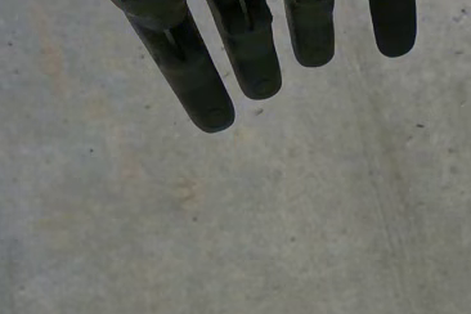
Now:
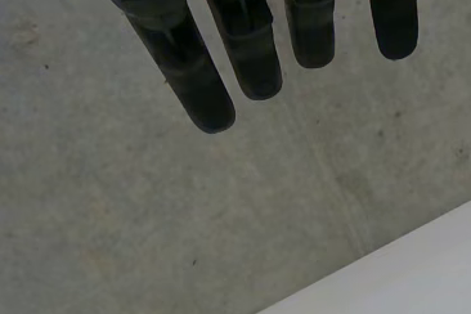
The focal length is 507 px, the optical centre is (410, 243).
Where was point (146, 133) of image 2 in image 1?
[265, 285]
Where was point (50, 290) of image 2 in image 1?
out of view
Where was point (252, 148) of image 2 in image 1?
[358, 308]
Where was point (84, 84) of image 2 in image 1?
[222, 236]
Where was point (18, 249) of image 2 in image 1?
out of view
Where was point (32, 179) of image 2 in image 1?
out of view
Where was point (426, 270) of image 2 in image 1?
out of view
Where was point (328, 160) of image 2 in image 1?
out of view
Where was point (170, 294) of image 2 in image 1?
out of view
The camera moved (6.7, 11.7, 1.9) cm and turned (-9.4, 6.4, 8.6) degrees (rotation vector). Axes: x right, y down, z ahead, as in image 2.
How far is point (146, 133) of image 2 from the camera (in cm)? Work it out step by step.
In image 1: (265, 285)
Lens distortion: small
Corrected for the turn = (265, 285) rotated by (9.4, -6.4, -8.6) degrees = (204, 228)
Shift in y = 228 - 133 = 95 px
Pixels from centre = 228 - 243 = -15 px
Depth = (focal length * move down - pixels from centre * move ahead) / shift = (507 * 11.7 - (-15) * 1.9) / 95 = (5931.9 - (-28.5)) / 95 = 5960.4 / 95 = 62.7 cm
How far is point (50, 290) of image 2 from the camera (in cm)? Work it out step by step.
In image 1: out of view, so can't triangulate
Estimated depth ≈ 59.8 cm
